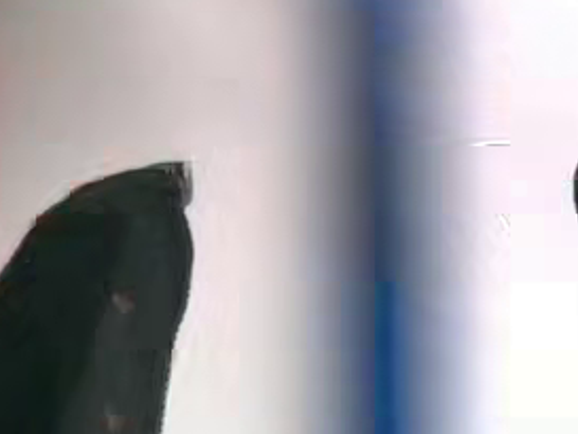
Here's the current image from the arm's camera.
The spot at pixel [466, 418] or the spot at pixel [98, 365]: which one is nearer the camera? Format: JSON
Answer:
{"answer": "spot at pixel [98, 365]"}
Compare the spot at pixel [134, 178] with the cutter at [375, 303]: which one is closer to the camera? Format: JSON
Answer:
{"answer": "spot at pixel [134, 178]"}
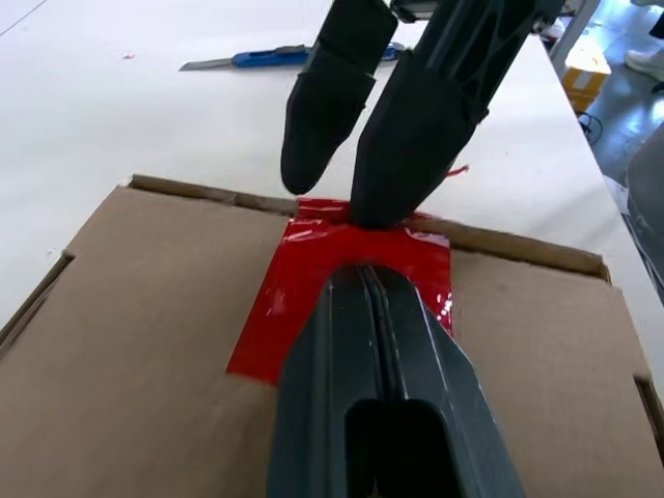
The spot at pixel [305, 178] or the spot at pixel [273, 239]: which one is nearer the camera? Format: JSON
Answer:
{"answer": "spot at pixel [273, 239]"}
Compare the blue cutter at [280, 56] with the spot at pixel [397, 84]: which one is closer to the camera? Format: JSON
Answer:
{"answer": "spot at pixel [397, 84]"}
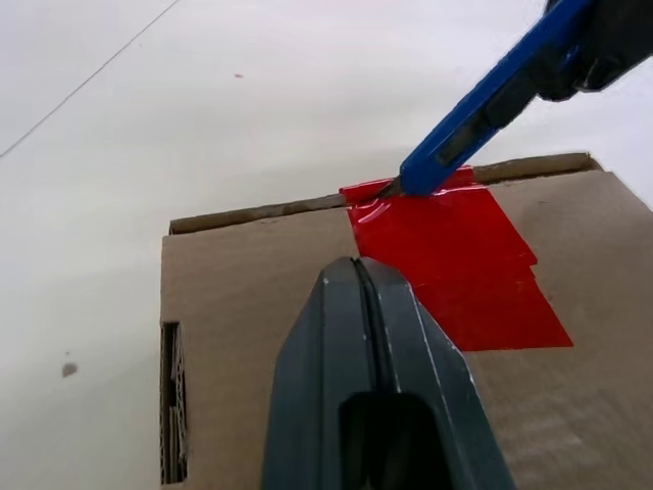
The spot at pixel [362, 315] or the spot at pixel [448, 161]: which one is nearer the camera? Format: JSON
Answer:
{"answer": "spot at pixel [362, 315]"}
